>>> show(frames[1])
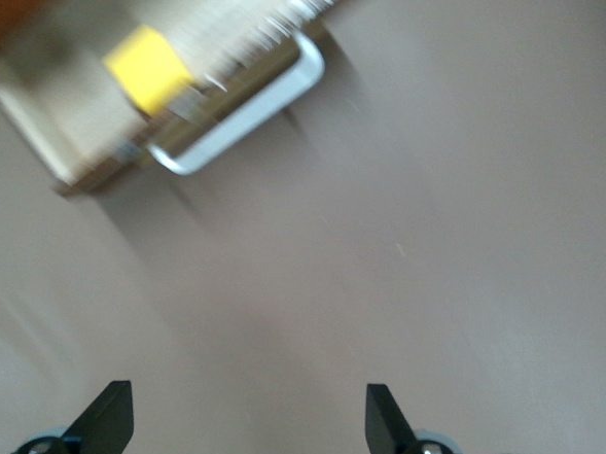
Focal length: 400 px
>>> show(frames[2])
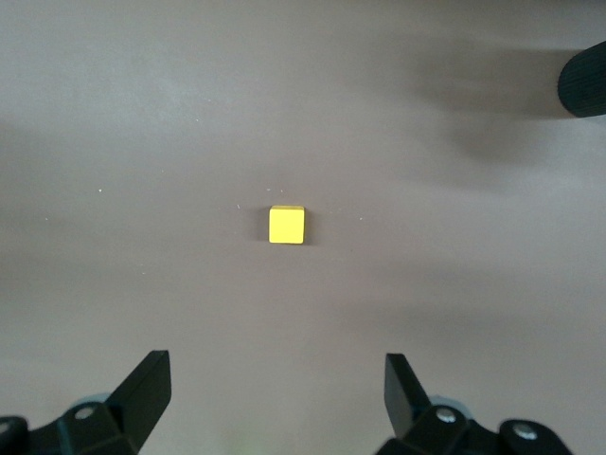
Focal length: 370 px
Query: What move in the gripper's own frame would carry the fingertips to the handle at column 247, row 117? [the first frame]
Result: Head 1.5 cm to the left, 15.1 cm up and 19.9 cm forward.
